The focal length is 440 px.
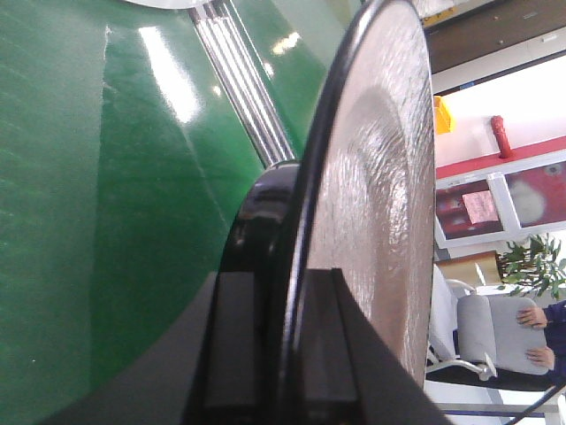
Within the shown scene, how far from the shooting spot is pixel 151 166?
399 mm

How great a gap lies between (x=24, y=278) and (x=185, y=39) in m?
0.347

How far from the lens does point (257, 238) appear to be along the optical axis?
12.3 centimetres

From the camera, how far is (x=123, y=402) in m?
0.063

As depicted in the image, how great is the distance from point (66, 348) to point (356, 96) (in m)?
0.247

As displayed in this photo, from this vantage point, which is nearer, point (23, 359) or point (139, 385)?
point (139, 385)

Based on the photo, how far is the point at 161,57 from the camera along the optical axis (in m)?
0.468

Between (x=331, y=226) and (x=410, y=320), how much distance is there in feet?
0.337

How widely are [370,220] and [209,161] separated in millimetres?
291

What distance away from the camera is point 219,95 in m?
0.546

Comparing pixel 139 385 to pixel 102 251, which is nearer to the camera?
pixel 139 385

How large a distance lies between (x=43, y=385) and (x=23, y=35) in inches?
9.70

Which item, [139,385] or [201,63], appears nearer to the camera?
[139,385]

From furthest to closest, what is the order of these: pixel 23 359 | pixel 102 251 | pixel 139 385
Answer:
pixel 102 251 > pixel 23 359 > pixel 139 385

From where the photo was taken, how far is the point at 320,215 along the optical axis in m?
0.164

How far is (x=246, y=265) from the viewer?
118mm

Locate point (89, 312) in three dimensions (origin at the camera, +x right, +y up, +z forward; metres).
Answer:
(-0.126, -0.082, 0.303)

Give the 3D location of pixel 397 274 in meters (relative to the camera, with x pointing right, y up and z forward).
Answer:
(0.068, -0.044, 0.239)

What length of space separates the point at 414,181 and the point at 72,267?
0.231 meters

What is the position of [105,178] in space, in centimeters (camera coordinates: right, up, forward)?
(-13.4, 1.2, 35.2)

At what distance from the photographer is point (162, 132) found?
1.401 feet

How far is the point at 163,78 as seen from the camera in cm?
45.8

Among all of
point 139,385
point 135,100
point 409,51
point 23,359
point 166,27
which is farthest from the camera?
point 166,27
